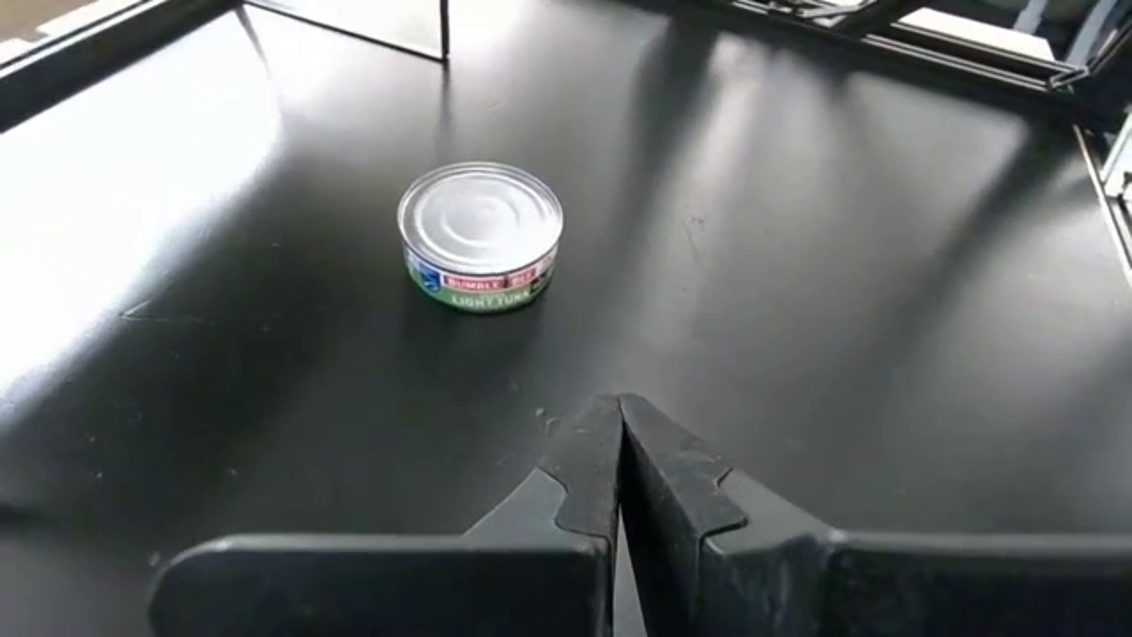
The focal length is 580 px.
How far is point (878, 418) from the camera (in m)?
0.287
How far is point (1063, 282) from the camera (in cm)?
36.7
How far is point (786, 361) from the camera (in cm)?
30.3
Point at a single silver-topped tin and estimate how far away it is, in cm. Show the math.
Location: (478, 223)
Endpoints: (402, 237), (559, 237)
Apparent span = 559 - 402 = 157 px
True span ≈ 7.9 cm
Depth = focal length * true span / apparent span = 580 * 7.9 / 157 = 29.2 cm
